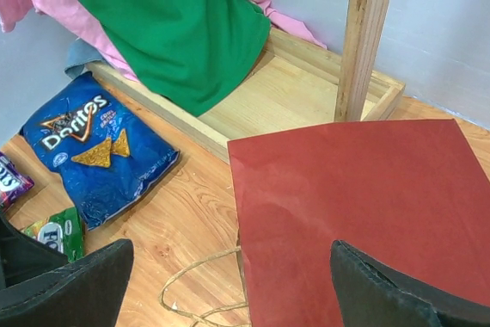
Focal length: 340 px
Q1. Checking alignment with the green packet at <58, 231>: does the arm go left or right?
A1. Confirmed: left.

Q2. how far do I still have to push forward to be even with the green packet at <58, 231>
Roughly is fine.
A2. 21cm.

